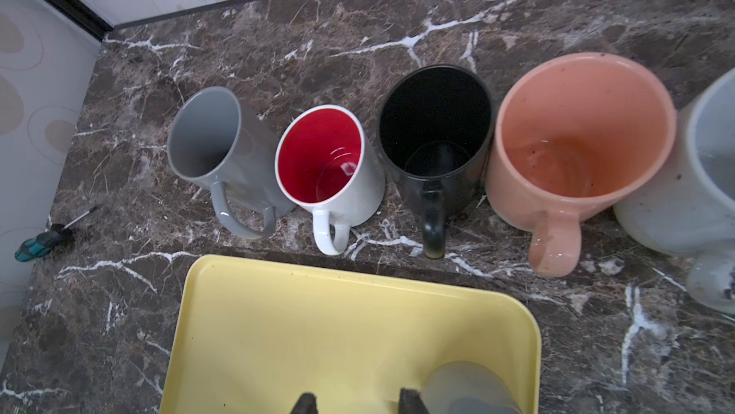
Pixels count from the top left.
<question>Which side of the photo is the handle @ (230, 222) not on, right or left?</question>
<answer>right</answer>
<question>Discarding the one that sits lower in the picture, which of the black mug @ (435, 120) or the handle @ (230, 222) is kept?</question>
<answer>the black mug</answer>
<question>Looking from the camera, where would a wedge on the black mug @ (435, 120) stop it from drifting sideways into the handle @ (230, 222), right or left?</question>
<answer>left</answer>
